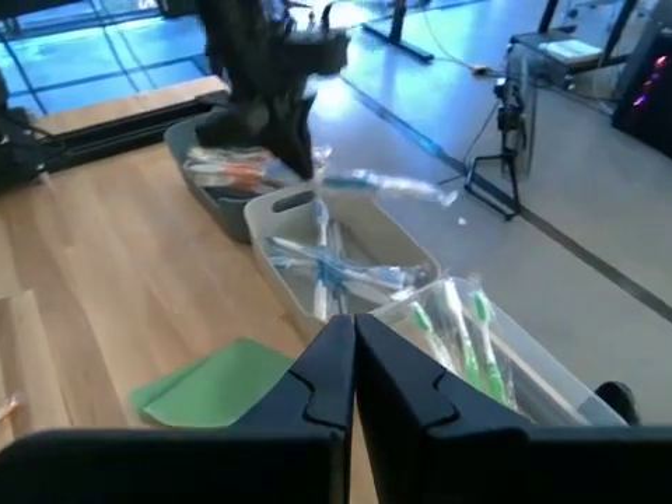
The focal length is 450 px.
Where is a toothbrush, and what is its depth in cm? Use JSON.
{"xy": [454, 303], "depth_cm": 40.7}
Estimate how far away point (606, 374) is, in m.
1.428
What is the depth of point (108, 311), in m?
0.490
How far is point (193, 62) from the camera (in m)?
2.910
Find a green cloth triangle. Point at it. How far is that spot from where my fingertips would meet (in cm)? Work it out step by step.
Where the fingertips would meet: at (359, 328), depth ~ 10.9 cm
Green cloth triangle: at (202, 396), depth ~ 41.3 cm
Ahead = object depth - fingertip depth = 41.3 - 10.9 = 30.4 cm
Right of the fingertips ~ -11.4 cm
Down from the fingertips ~ 11.4 cm
Distance = sqrt(ahead**2 + right**2 + down**2) = sqrt(30.4**2 + (-11.4)**2 + 11.4**2) = 34.4 cm
